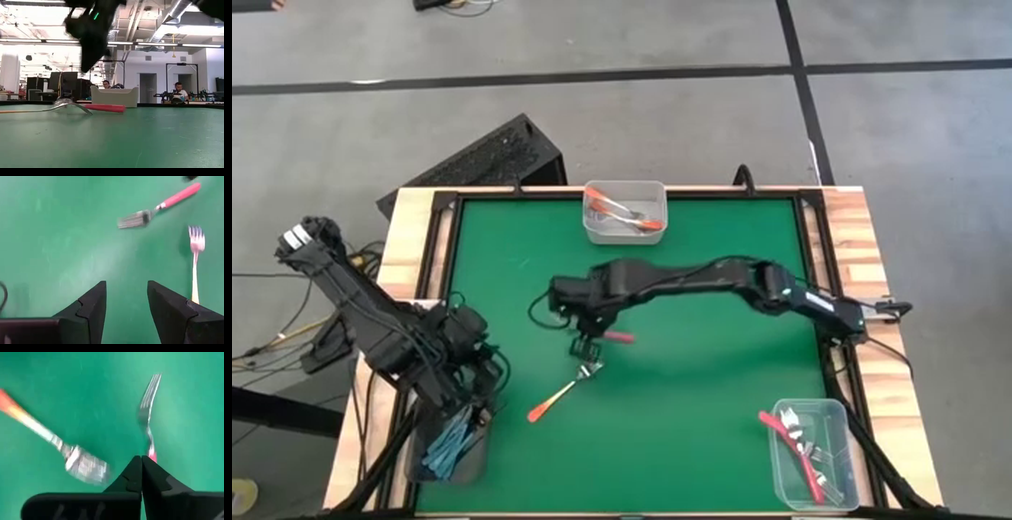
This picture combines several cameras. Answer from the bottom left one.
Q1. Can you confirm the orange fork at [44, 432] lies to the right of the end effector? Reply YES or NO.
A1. NO.

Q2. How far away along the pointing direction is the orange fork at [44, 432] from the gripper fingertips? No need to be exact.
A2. 4in.

